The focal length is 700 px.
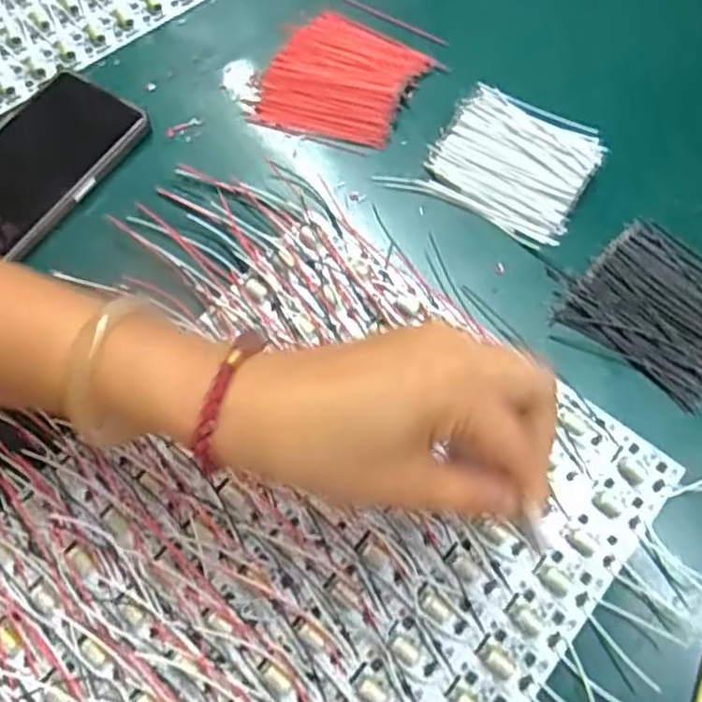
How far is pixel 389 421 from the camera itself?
9.51 inches

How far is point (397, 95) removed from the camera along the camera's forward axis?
16.66 inches

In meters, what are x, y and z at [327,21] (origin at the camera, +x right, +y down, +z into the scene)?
(-0.016, -0.218, 0.462)

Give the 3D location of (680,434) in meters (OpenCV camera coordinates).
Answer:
(0.164, 0.042, 0.347)

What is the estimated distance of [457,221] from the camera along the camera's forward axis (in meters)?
0.403

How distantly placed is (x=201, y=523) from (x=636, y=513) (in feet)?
0.683

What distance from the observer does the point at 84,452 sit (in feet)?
1.149

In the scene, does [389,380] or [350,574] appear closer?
[389,380]

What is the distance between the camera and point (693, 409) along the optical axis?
0.350m

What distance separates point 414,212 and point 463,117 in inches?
2.59

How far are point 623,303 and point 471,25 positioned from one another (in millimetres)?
217

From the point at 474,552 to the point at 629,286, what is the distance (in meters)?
0.164

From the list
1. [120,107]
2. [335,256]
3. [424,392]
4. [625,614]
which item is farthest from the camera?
[120,107]

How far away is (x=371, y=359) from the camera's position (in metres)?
0.249

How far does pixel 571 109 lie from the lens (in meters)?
0.429

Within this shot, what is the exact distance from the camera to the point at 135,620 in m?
0.318

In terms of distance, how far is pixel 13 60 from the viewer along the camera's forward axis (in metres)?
0.464

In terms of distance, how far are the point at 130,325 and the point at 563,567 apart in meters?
0.221

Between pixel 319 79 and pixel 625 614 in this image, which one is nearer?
pixel 625 614

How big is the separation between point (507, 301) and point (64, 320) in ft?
0.755

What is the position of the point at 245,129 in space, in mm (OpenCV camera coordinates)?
(-66, -138, 435)

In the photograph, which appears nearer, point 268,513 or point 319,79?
point 268,513

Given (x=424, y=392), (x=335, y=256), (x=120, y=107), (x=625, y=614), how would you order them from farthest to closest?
(x=120, y=107) → (x=335, y=256) → (x=625, y=614) → (x=424, y=392)
